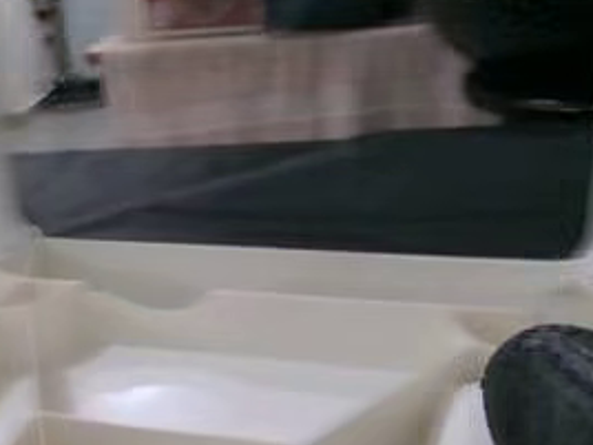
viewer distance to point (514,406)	0.099 m
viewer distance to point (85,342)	0.396 m
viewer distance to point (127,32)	1.072 m
